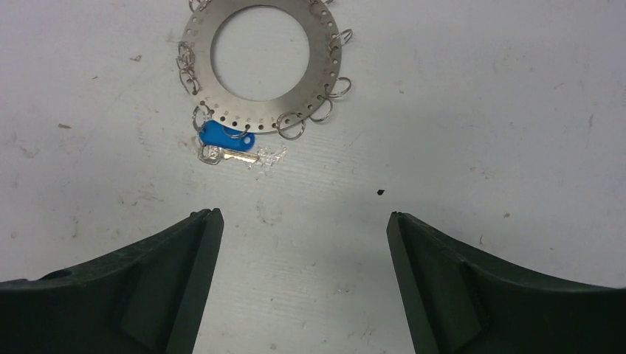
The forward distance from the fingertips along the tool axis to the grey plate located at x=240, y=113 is 13.6 centimetres.
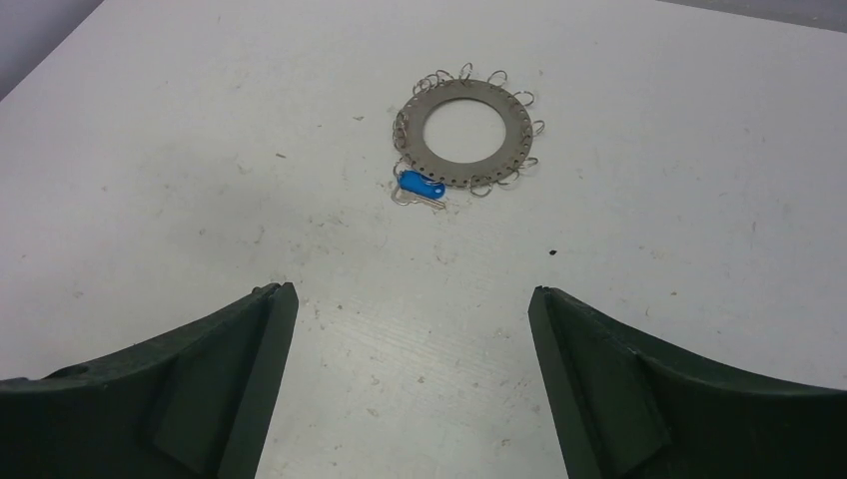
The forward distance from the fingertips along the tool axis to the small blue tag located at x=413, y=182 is 23.4 centimetres.
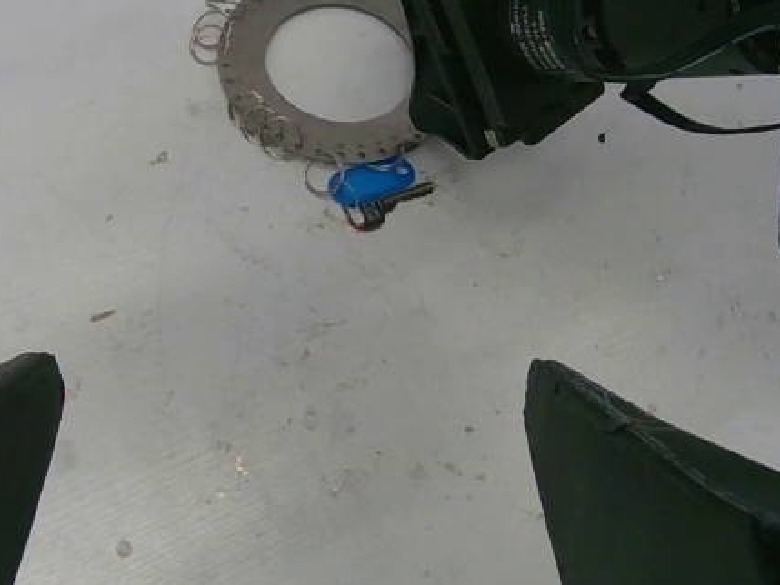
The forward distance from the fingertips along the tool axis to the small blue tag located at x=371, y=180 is 22.8 centimetres.
